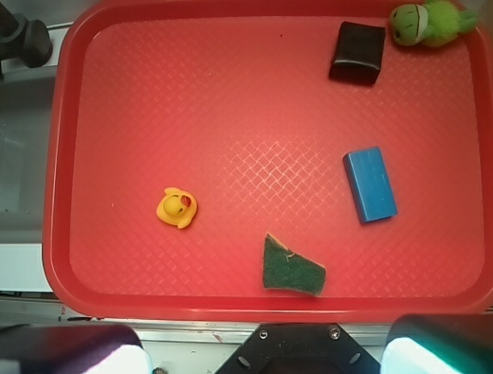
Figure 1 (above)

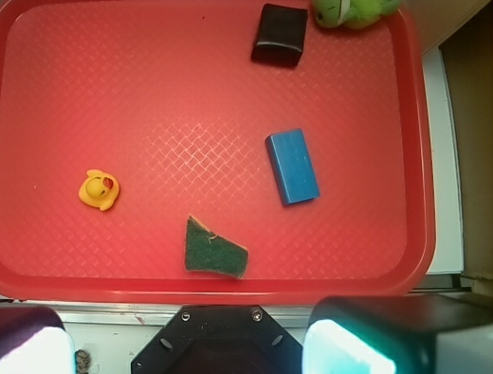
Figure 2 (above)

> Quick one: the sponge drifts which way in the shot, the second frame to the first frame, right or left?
right
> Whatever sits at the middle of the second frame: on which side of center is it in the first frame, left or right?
right
